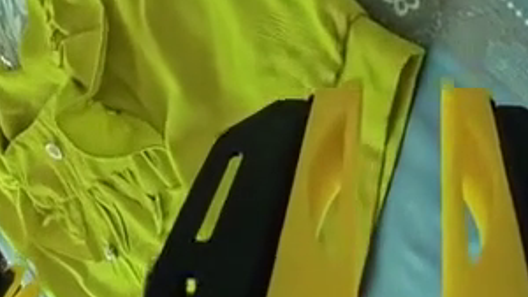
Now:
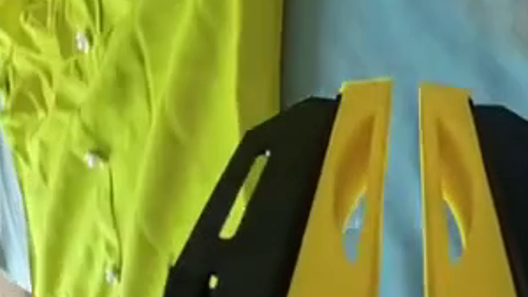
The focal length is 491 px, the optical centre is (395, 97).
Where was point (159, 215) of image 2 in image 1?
out of view
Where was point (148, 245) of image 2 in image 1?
out of view
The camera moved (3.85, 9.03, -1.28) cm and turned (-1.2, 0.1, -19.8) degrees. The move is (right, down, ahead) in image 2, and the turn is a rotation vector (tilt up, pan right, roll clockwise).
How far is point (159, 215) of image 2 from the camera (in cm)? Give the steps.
Match in image 1: out of view, so can't triangulate
Depth: about 35.0 cm
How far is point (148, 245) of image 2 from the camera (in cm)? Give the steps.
Match in image 1: out of view, so can't triangulate
Depth: about 36.5 cm
